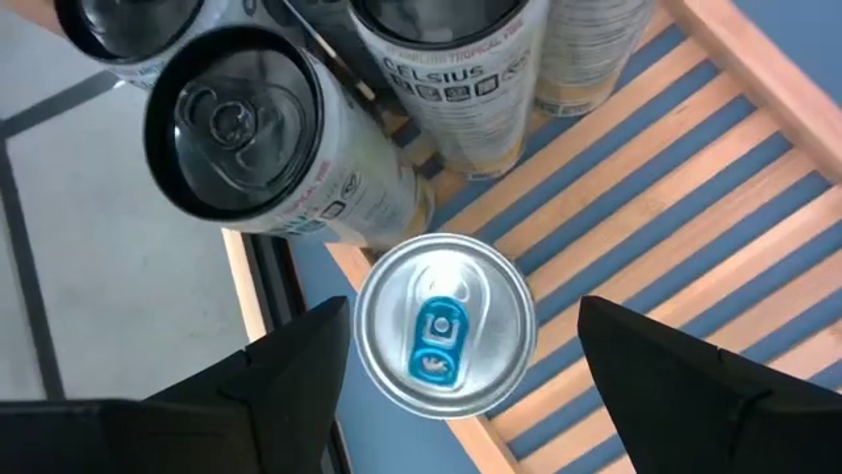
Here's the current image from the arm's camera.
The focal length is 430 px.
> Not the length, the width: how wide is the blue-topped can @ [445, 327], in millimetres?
54 mm
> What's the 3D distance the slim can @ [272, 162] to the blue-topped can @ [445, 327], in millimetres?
68 mm
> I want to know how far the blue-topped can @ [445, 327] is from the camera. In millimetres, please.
125 mm
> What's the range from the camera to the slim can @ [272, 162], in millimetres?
119 mm
